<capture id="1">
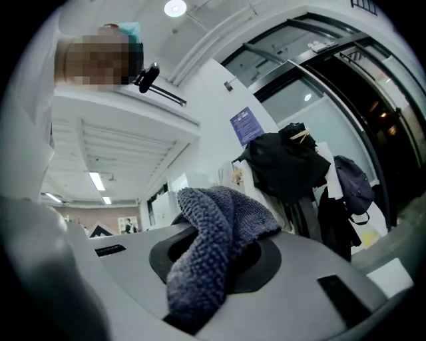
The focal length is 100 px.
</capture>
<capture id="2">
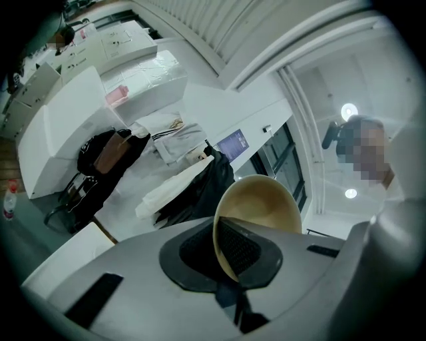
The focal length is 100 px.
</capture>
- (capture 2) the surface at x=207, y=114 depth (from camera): 113 centimeters
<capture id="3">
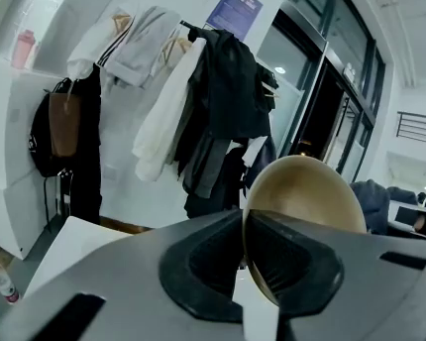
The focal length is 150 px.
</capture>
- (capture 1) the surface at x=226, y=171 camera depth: 92 centimeters
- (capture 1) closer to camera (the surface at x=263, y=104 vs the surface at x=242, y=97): the surface at x=242, y=97
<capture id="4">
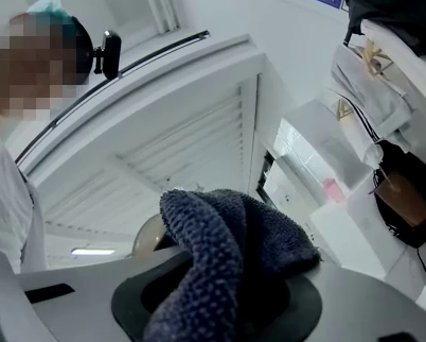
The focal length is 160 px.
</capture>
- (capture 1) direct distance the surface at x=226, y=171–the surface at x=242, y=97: 107 centimeters
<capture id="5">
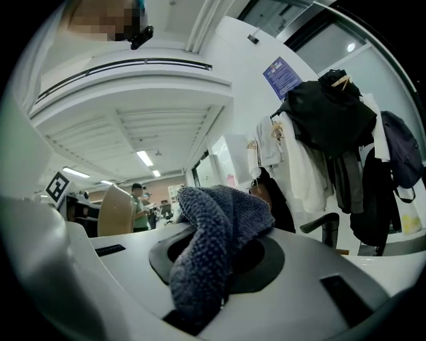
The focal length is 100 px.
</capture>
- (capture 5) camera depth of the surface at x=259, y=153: 86 centimeters
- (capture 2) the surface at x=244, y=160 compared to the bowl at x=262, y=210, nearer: the bowl at x=262, y=210
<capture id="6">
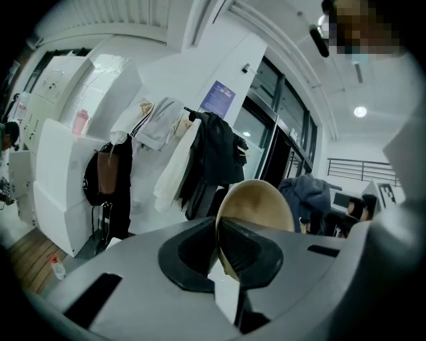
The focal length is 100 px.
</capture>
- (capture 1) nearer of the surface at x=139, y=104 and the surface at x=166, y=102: the surface at x=139, y=104
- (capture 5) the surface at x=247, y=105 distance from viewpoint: 121 centimeters
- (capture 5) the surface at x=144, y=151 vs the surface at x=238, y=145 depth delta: 82 centimeters
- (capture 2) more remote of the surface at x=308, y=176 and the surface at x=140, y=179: the surface at x=308, y=176
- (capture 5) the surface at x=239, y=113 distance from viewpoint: 138 centimeters
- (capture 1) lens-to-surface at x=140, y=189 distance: 364 centimeters
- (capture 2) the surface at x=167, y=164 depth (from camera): 67 centimeters
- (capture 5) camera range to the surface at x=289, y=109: 53 centimeters
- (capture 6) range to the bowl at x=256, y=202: 13 centimeters
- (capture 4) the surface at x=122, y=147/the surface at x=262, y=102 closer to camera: the surface at x=122, y=147
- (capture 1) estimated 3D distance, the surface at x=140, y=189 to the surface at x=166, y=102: 394 centimeters
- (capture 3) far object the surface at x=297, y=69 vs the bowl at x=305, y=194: the surface at x=297, y=69
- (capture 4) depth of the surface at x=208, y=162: 309 centimeters
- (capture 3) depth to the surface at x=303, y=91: 146 centimeters
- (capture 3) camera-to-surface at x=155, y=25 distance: 47 centimeters
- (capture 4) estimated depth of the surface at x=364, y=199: 65 centimeters
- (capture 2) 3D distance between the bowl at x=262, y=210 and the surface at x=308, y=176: 454 centimeters
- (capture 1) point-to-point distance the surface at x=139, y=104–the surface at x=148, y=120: 26 centimeters
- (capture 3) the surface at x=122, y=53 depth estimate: 48 centimeters
